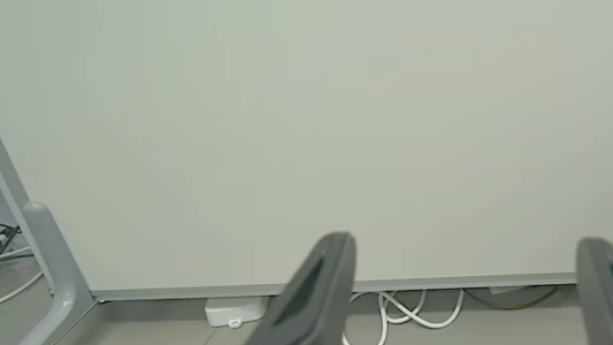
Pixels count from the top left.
(1) what is distance of pixel column 201, row 273 to the camera
In millimeters, please.
Solution: 940 millimeters
(2) Tell me the distance between the camera and pixel column 591, row 223. In millimeters, please.
Solution: 698 millimeters
(3) Depth estimate for pixel column 128, row 183, please. In millimeters, please.
Solution: 902 millimeters
(4) Find the distance between pixel column 153, row 73 and the camera. In millimeters, please.
Solution: 809 millimeters
(5) How far do you reckon pixel column 297, row 96 is from pixel column 591, row 223? In millimeters, please.
Solution: 426 millimeters
